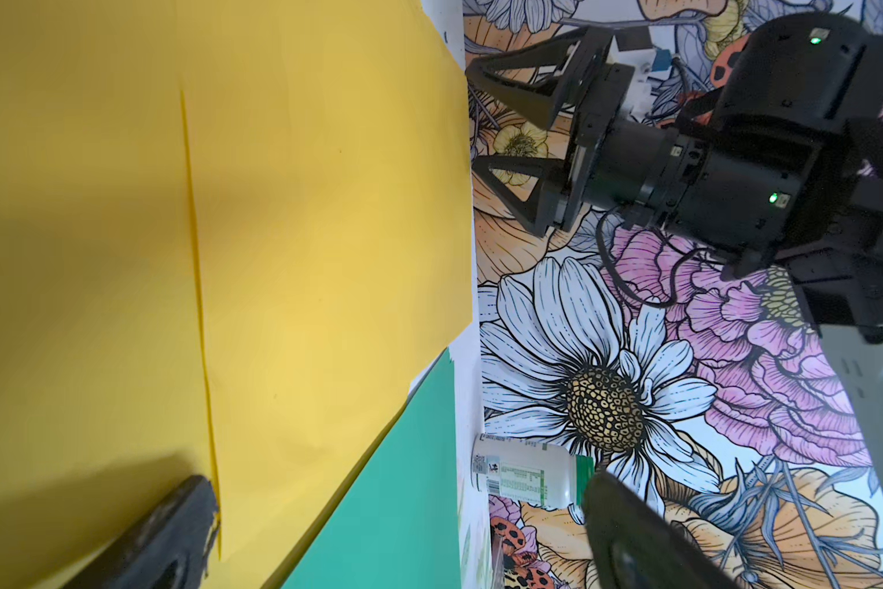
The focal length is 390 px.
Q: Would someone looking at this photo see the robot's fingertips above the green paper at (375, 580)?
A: Yes.
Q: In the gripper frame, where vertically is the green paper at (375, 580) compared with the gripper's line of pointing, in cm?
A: Down 11.3 centimeters.
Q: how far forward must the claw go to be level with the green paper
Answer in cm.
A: Around 4.1 centimeters.
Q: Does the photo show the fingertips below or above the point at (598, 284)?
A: Below.
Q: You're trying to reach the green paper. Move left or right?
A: Left.
